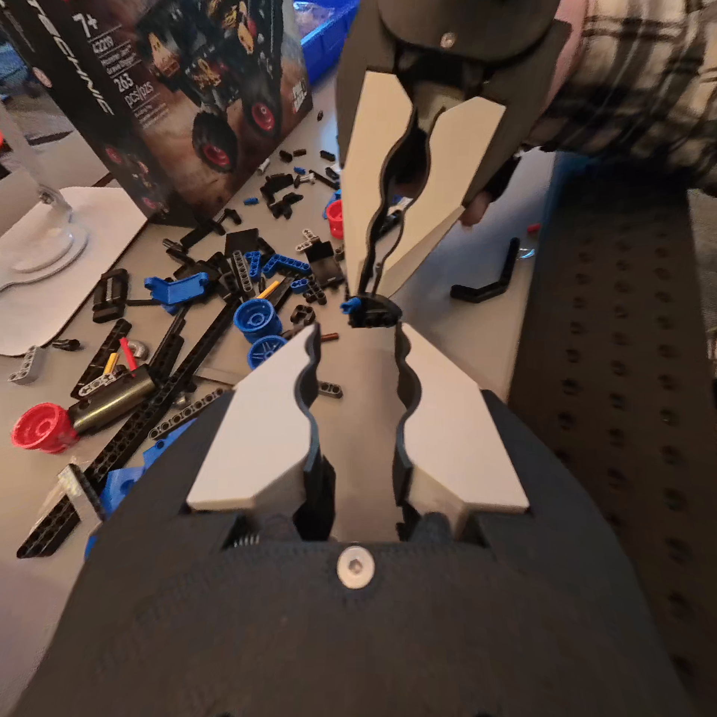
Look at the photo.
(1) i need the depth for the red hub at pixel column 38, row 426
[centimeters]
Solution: 20.4 centimeters
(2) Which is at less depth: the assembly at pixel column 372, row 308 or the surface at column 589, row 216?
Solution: the assembly at pixel column 372, row 308
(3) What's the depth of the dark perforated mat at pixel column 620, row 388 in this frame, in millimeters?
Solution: 169 millimeters
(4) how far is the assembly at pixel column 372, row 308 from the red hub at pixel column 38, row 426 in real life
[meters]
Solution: 0.243 meters
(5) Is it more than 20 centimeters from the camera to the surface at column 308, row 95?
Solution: yes
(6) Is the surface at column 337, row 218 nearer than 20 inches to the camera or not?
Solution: yes
